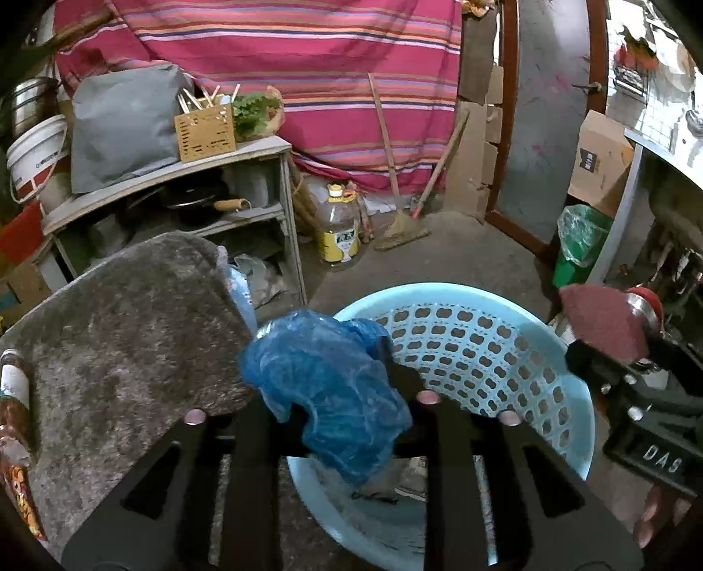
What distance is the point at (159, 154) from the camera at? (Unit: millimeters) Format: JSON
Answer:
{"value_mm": 531}
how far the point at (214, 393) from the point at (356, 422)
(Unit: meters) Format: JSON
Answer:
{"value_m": 0.151}
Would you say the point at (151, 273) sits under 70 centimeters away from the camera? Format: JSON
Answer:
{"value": true}
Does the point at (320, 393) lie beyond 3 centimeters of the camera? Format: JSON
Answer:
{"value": true}
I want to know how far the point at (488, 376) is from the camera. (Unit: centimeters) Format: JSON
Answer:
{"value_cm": 27.3}
